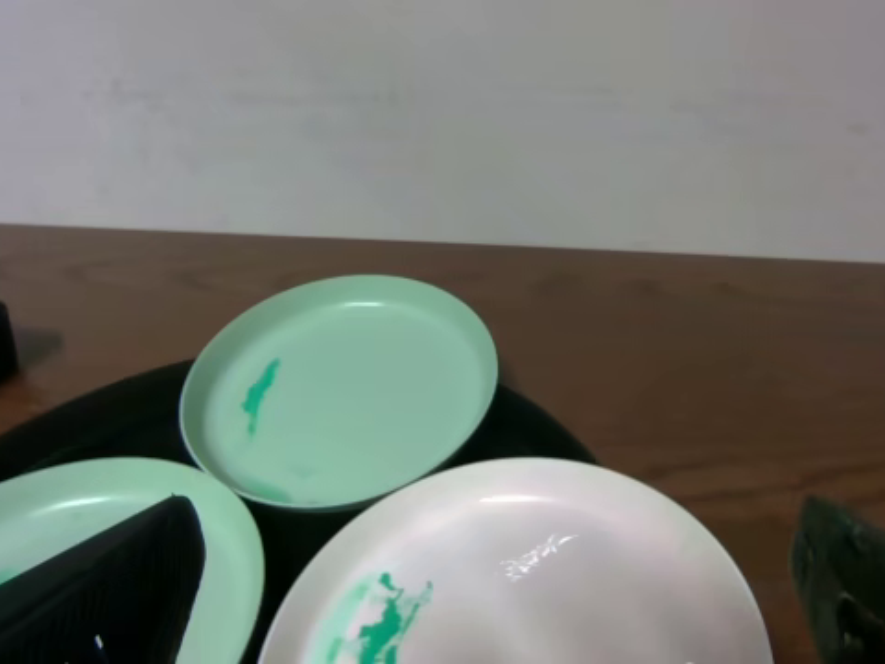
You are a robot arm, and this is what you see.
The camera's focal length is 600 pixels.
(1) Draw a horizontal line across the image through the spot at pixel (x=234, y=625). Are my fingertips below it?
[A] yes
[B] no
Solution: B
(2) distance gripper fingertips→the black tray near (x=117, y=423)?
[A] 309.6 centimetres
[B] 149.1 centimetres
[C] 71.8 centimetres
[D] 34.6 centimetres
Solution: D
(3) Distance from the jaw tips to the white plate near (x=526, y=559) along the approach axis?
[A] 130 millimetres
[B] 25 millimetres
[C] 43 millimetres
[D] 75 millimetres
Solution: A
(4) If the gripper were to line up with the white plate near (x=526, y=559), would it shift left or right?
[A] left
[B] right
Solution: B
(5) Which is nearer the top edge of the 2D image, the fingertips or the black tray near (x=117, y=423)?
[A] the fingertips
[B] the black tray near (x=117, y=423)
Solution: B
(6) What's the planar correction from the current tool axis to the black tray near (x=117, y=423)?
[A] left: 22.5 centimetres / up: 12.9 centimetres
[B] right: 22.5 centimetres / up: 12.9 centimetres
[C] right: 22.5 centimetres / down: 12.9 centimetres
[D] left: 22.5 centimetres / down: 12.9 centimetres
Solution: D
